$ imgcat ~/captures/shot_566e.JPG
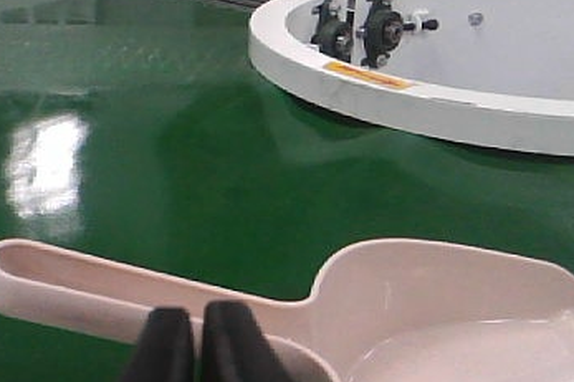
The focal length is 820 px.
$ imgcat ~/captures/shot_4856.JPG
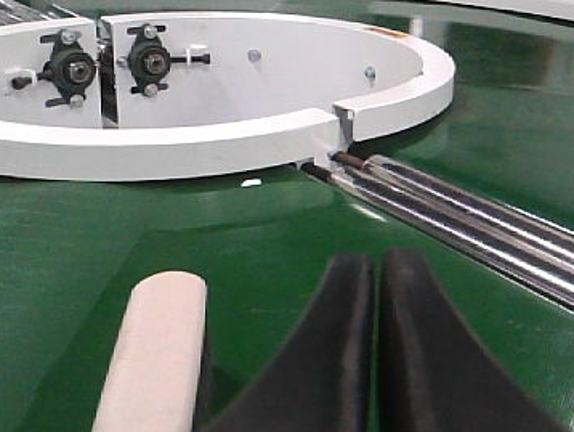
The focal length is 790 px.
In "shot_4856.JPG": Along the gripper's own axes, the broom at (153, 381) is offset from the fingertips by 8.8 centimeters left, 14.9 centimeters down and 16.3 centimeters forward.
